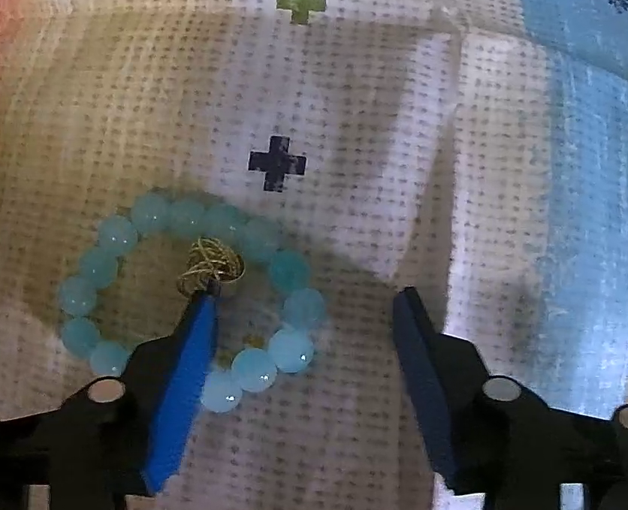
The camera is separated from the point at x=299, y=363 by 11.8 centimetres.
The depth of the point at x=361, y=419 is 11.6 centimetres.
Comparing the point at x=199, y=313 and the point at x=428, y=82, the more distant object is the point at x=428, y=82.
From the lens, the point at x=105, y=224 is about 12.6 centimetres away.
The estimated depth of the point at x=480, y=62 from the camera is 13.4 centimetres.
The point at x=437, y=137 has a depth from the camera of 13.1 centimetres.
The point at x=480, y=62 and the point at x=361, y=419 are 11.4 centimetres apart.
